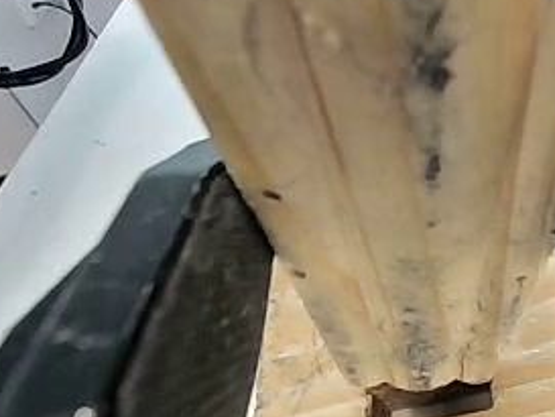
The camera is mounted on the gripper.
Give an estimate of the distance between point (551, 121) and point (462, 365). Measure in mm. 75 millimeters
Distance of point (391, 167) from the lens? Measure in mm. 64 millimeters
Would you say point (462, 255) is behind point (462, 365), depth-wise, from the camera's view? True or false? False
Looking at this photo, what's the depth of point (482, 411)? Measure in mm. 163 millimeters
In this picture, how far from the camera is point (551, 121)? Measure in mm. 58 millimeters
